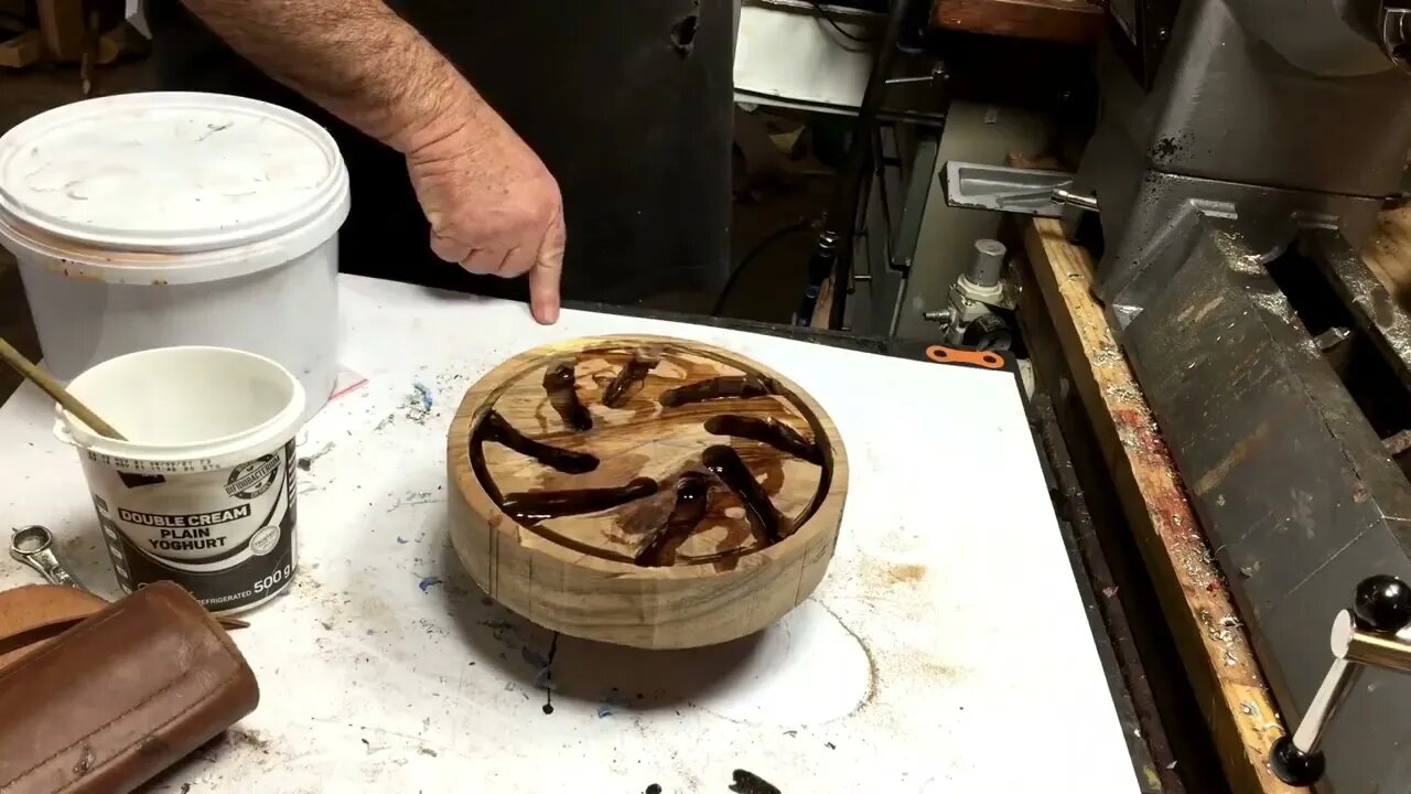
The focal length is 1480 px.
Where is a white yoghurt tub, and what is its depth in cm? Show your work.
Position in the image: (195, 469)
Opposite edges: (147, 351), (246, 608)
Apparent size = sqrt((246 - 147)**2 + (608 - 351)**2) = 275 px
Actual size ~ 11.4 cm
Depth = focal length * actual size / apparent size = 1480 * 11.4 / 275 = 61.4 cm
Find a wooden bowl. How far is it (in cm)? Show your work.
Position in the image: (644, 489)
Opposite edges: (449, 472), (841, 508)
Apparent size = sqrt((841 - 449)**2 + (508 - 472)**2) = 394 px
Actual size ~ 16.3 cm
Depth = focal length * actual size / apparent size = 1480 * 16.3 / 394 = 61.2 cm
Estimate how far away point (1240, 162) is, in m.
0.861
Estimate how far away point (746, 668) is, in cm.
65.3
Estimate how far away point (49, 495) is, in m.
0.680
